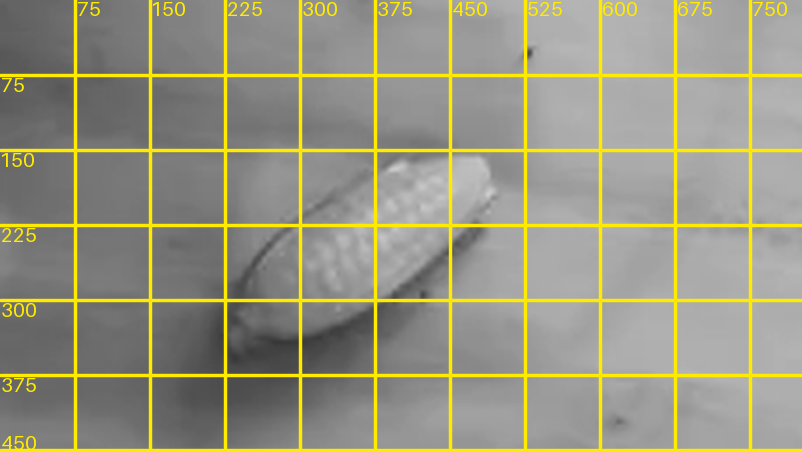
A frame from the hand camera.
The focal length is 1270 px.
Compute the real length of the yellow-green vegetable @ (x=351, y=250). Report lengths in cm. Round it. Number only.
9
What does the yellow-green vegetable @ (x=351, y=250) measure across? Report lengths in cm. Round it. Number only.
3
